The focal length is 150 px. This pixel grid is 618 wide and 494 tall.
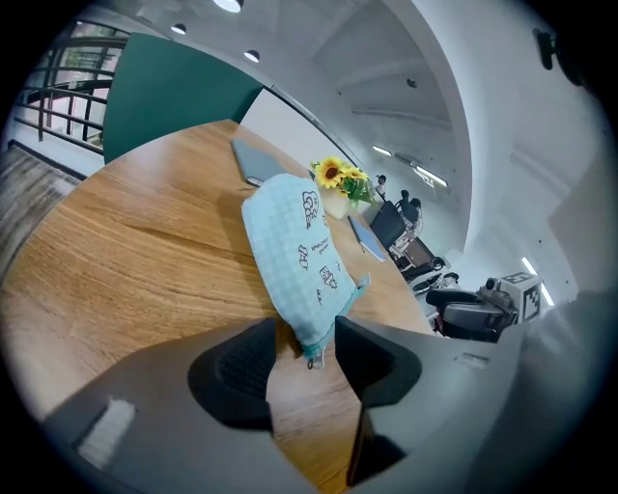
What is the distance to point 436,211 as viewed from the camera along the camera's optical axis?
3.347 m

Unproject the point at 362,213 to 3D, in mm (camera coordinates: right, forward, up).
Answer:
(429, 1106, 253)

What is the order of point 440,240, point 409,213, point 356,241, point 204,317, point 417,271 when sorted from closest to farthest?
1. point 204,317
2. point 356,241
3. point 409,213
4. point 417,271
5. point 440,240

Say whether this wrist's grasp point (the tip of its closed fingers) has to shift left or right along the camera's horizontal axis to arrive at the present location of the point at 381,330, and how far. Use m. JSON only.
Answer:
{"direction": "right", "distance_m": 0.032}

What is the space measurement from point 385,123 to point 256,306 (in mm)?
5030

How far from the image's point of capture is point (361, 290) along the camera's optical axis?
0.219 m

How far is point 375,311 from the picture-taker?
24.5 centimetres

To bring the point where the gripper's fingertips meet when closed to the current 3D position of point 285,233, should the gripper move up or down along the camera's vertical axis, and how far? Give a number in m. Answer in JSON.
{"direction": "up", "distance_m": 0.065}

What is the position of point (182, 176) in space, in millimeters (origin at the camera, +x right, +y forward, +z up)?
(-163, 143, 90)

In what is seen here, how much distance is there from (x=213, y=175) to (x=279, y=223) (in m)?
0.152

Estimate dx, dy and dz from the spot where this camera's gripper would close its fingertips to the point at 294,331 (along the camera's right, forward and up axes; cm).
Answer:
(-2.0, 0.3, -2.0)

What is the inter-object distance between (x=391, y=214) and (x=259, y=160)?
3.598 ft

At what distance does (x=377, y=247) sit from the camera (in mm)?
582

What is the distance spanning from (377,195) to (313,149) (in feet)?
1.959

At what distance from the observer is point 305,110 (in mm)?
4020

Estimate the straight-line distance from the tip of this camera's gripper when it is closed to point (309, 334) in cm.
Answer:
2.2

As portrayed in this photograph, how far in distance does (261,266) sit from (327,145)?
2.617ft

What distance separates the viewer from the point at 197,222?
123 millimetres

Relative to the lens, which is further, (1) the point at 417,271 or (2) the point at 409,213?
(1) the point at 417,271

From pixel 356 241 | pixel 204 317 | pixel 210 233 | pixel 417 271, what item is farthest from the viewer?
pixel 417 271

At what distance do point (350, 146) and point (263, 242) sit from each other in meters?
5.519

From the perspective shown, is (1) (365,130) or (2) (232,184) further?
(1) (365,130)

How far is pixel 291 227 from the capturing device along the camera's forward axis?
137mm

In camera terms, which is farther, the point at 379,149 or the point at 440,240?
the point at 379,149

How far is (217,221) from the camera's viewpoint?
142mm

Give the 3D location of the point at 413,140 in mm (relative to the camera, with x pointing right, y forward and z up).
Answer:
(2651, 2717, 2661)

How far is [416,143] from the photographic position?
2.716 m
